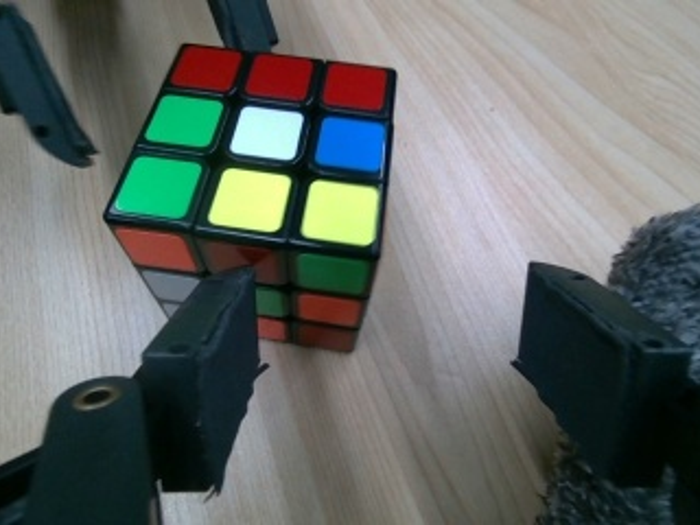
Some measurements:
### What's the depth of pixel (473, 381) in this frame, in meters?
Depth: 0.141 m.

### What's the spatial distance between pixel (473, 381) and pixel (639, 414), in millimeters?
Approximately 77 mm.

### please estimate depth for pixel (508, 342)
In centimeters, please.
That's 14.7 cm.

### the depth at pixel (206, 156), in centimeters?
I'd estimate 8.8 cm.

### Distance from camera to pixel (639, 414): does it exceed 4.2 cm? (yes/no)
Yes

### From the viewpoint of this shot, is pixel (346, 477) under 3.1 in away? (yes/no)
No

